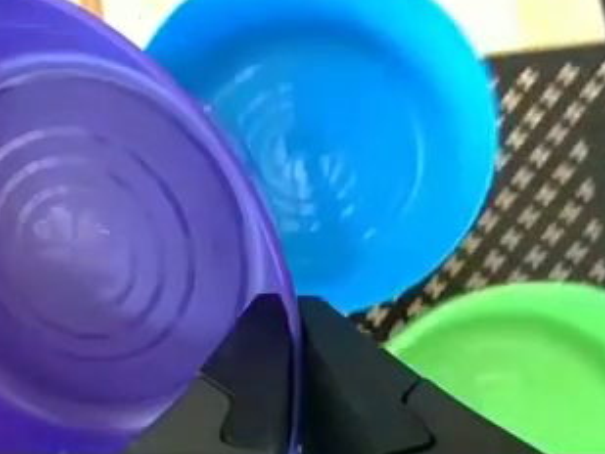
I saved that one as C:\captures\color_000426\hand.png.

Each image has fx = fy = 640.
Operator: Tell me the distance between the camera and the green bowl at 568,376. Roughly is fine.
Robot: about 9 inches
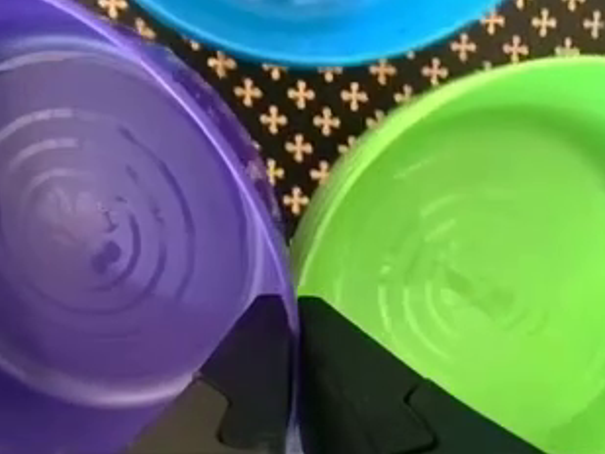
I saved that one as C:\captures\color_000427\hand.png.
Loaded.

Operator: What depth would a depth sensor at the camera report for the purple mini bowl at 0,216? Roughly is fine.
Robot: about 5 inches
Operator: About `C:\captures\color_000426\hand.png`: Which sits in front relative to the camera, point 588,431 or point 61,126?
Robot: point 61,126
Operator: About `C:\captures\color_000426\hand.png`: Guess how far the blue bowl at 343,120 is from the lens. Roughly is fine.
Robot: about 9 inches
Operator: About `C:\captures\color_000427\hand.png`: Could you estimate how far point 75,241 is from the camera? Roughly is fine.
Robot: about 5 inches
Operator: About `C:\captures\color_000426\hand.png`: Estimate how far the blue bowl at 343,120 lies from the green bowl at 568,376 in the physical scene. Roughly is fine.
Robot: about 5 inches
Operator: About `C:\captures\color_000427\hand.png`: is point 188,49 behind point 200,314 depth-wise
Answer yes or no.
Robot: yes
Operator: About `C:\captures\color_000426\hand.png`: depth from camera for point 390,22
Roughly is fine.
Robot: about 8 inches
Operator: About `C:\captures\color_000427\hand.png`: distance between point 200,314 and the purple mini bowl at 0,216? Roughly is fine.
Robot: about 2 inches
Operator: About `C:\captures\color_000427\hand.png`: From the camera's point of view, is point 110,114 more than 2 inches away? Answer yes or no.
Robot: yes
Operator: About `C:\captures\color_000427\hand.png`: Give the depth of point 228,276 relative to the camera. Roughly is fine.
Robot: about 5 inches
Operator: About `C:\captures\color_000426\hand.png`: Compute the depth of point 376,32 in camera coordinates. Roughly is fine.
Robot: about 9 inches
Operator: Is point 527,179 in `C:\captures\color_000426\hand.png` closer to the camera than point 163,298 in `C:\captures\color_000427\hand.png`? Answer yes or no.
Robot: no
